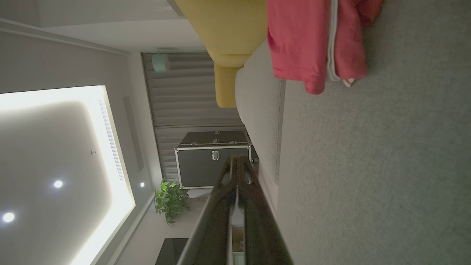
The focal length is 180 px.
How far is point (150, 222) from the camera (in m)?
3.306
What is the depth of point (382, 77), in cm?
13.1
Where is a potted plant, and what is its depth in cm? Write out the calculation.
Location: (169, 200)
Edges: (159, 189), (182, 212)
Apparent size = √((182 − 159)² + (212 − 189)²) = 33 px
True size ≈ 62.2 cm
Distance = focal length × true size / apparent size = 180 × 62.2 / 33 = 339.3 cm
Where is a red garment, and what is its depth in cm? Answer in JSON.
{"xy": [312, 40], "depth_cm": 15.2}
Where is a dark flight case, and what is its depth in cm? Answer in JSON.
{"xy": [213, 158], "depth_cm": 280.3}
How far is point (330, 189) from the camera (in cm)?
19.7
